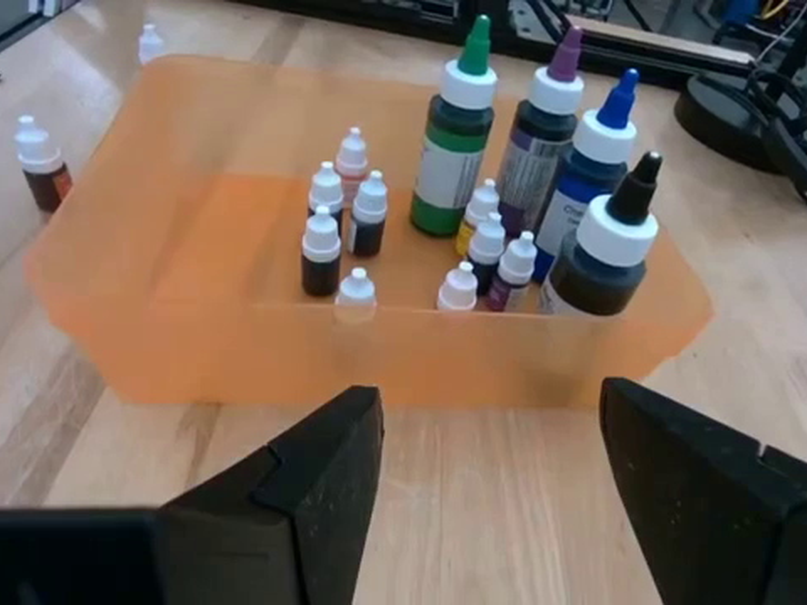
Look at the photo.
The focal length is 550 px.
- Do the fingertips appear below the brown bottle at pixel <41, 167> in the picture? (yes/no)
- Yes.
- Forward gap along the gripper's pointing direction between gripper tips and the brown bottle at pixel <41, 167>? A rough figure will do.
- Approximately 18 centimeters.
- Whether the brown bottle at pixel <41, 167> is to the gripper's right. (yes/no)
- No
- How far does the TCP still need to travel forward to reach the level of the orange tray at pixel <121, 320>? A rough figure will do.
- Approx. 7 centimeters.
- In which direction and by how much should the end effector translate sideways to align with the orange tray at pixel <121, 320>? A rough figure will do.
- About 11 centimeters to the left, I think.
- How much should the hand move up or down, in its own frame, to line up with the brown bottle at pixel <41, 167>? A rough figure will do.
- You'd move 3 centimeters up.
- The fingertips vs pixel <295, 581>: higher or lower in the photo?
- In the photo, the fingertips appear higher than pixel <295, 581>.
